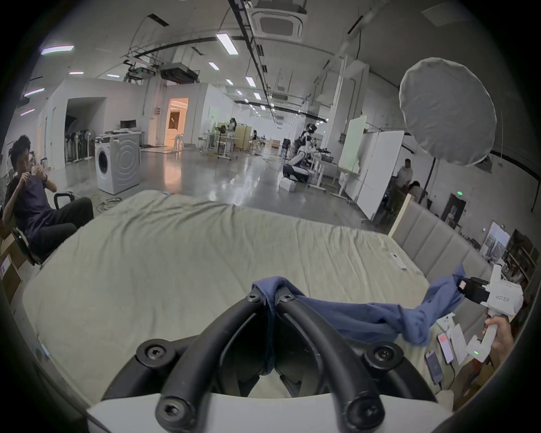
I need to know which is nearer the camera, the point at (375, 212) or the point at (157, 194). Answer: point at (157, 194)
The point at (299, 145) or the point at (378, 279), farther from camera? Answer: point at (299, 145)
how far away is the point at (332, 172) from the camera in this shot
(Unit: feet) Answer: 17.1
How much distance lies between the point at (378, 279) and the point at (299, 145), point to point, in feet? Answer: 13.4
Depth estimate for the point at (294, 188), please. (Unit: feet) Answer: 11.4
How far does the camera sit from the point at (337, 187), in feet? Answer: 15.1
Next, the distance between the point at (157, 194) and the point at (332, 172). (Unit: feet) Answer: 17.7
